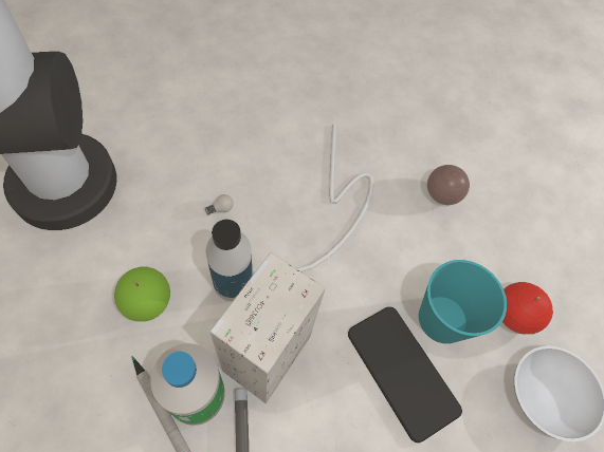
- Determine whether the ball at (447, 185) is positioned at a distance of less than 100 centimeters from the camera. Return JSON.
- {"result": true}
- what depth is the marker at (166, 419) at
Give it in cm. Return JSON.
- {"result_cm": 58.6}
- Between the bulb at (220, 205) and the bottle at (229, 259), which is nearer the lens? Return JSON.
- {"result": "bottle"}
- Find the depth of the spot at (232, 323). Give it in cm. Return JSON.
- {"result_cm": 46.8}
